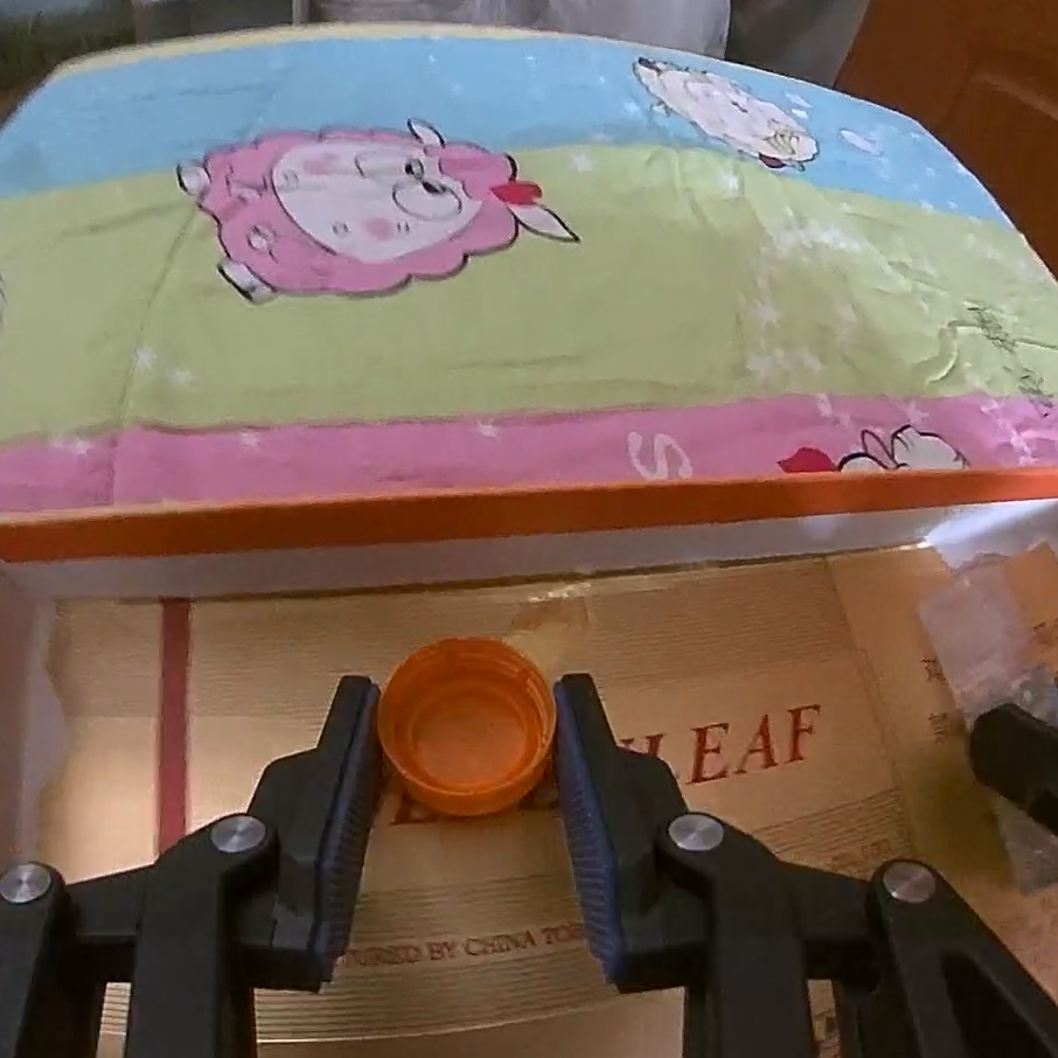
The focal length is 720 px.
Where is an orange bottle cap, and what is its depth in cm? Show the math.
Location: (466, 715)
Opposite edges: (466, 639), (466, 815)
Apparent span = 815 - 639 = 176 px
Real span ~ 3.1 cm
Distance = focal length * real span / apparent span = 720 * 3.1 / 176 = 12.7 cm
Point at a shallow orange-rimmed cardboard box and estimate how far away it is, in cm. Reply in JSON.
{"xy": [6, 568], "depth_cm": 11.7}
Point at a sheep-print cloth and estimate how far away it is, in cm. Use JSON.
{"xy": [331, 262], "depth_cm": 20.2}
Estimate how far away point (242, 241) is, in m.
0.205
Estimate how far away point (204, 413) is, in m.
0.168
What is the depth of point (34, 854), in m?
0.107
